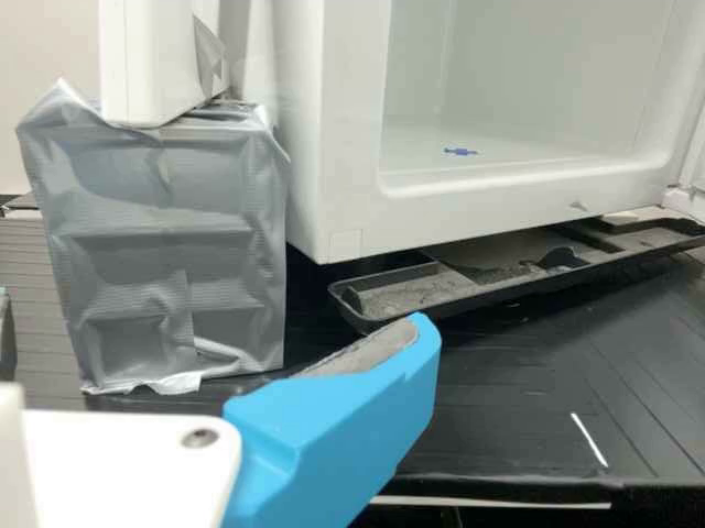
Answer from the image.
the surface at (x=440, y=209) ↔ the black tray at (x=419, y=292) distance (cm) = 5.0
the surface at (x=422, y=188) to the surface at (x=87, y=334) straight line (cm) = 17.7
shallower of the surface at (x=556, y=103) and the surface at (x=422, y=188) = surface at (x=422, y=188)
